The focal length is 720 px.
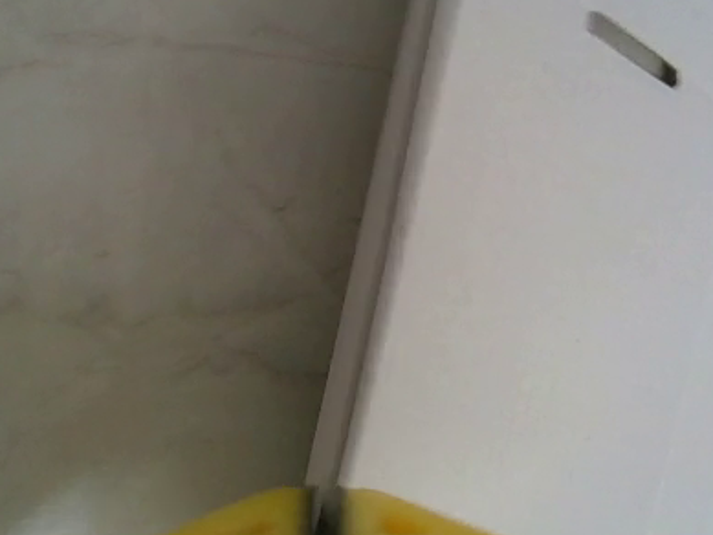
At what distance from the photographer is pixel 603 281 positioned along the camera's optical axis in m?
0.15

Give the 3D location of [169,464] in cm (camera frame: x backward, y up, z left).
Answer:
(-10.6, -2.9, 2.8)

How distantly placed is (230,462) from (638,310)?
0.321 feet

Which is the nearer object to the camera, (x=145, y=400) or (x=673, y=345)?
(x=145, y=400)

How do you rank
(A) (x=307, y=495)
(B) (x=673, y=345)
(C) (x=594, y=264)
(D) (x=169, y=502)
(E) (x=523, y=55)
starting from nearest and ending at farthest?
(A) (x=307, y=495)
(D) (x=169, y=502)
(E) (x=523, y=55)
(C) (x=594, y=264)
(B) (x=673, y=345)

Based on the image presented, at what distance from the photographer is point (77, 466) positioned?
0.319 feet

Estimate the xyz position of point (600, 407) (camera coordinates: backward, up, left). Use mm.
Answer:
(-160, -30, -53)

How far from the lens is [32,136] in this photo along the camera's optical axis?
0.282 feet

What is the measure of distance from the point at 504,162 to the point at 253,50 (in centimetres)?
5.0

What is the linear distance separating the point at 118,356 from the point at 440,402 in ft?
0.19

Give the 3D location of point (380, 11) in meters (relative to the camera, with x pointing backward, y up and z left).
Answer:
(-0.114, 0.041, -0.004)

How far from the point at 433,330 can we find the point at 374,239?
20mm

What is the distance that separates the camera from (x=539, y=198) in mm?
136

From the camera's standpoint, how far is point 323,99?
111 mm

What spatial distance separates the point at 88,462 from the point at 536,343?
85mm

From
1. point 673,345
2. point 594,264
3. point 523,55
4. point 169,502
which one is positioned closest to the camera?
point 169,502

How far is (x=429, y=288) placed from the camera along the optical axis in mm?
123

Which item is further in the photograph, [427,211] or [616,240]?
[616,240]

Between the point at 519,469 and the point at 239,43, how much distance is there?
0.325 feet

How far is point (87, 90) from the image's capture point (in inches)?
3.50

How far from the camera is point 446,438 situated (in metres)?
0.13

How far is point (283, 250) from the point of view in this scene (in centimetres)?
11.1
